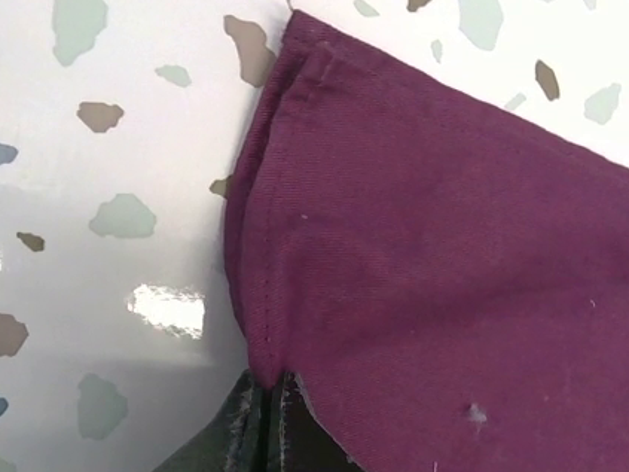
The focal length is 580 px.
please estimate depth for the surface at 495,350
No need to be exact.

~7 inches

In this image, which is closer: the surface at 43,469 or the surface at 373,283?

The surface at 43,469

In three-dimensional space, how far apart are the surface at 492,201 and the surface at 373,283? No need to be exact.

~2 inches

